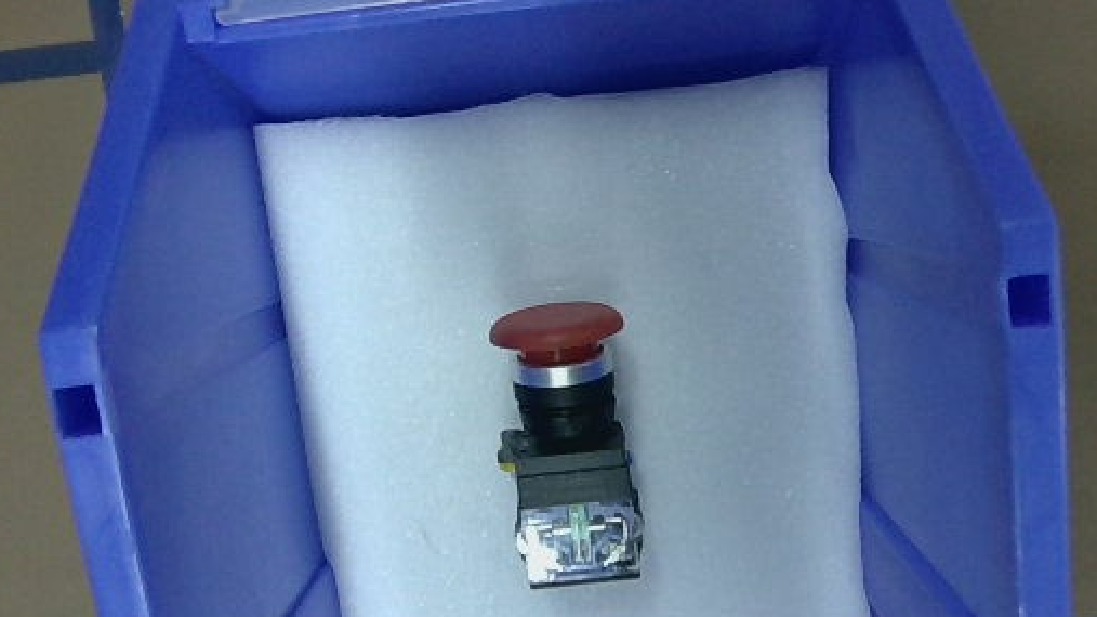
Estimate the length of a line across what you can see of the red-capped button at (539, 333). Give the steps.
Physical size ≈ 3.4 cm
Opposite edges: (490, 333), (613, 333)
Size in the image = 613 - 490 = 123 px
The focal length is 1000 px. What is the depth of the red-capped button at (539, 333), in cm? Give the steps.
Depth = focal length * physical size / size in the image = 1000 * 3.4 / 123 = 27.6 cm
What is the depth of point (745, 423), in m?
0.314
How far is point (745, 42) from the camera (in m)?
0.285
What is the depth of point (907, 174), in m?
0.243
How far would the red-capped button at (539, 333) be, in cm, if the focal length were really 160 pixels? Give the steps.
Depth = focal length * physical size / size in the image = 160 * 3.4 / 123 = 4.4 cm
